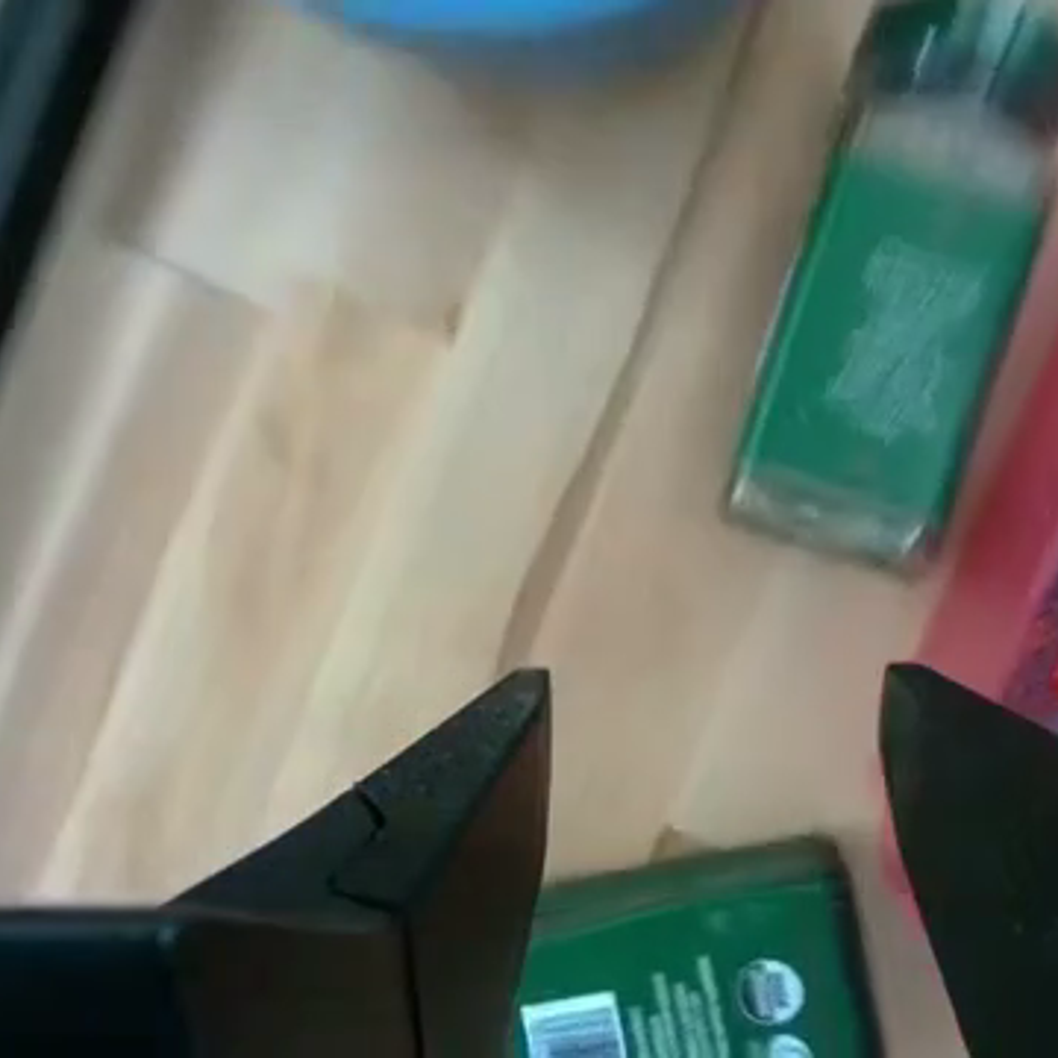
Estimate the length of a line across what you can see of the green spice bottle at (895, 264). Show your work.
Real span ≈ 4.0 cm
Edges: (806, 237), (1020, 302)
Apparent span = √((1020 - 806)² + (302 - 237)²) = 224 px
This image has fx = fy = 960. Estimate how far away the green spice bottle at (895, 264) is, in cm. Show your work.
Depth = focal length × real span / apparent span = 960 × 4.0 / 224 = 17.1 cm
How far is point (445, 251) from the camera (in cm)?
21.8
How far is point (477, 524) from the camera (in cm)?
21.9
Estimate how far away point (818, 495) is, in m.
0.175
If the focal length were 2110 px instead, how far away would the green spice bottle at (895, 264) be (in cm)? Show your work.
Depth = focal length × real span / apparent span = 2110 × 4.0 / 224 = 37.7 cm
